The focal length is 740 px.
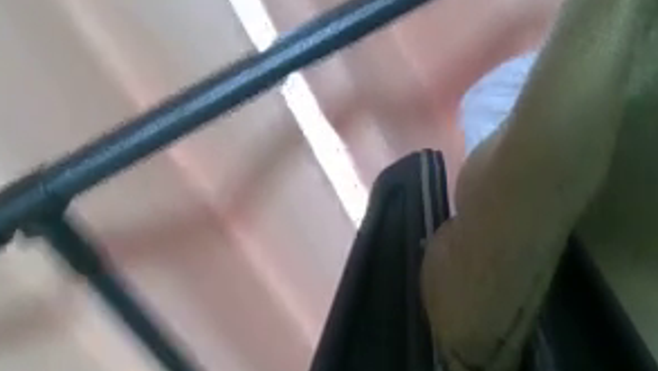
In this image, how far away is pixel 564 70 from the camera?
87 mm

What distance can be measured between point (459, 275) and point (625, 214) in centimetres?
5.4

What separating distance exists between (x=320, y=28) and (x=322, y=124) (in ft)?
0.677

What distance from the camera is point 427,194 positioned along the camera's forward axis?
121 mm

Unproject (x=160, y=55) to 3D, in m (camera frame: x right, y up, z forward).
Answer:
(-0.129, 0.101, 0.596)

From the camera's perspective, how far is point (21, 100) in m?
0.568

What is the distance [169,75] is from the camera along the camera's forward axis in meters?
0.606

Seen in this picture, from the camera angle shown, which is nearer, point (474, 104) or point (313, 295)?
point (474, 104)

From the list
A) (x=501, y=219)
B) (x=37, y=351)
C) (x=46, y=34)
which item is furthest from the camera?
(x=37, y=351)

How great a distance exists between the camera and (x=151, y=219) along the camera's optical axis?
0.654 metres

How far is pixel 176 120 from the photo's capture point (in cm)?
41.3

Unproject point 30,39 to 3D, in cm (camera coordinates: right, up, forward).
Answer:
(-21.6, 10.6, 56.8)

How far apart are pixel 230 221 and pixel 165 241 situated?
68mm

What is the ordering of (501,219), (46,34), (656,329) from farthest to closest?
(46,34)
(656,329)
(501,219)

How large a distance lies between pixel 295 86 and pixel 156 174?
0.151 metres

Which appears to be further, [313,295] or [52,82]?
[313,295]

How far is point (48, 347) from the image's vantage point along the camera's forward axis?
2.290ft

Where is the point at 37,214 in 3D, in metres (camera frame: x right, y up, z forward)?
(-0.156, -0.016, 0.417)

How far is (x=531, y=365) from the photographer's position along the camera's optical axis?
0.277 ft

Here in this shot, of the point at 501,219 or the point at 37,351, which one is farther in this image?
the point at 37,351

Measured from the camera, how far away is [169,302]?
0.672 m

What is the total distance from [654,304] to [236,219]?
0.589 m

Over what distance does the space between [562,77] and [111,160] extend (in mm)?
359
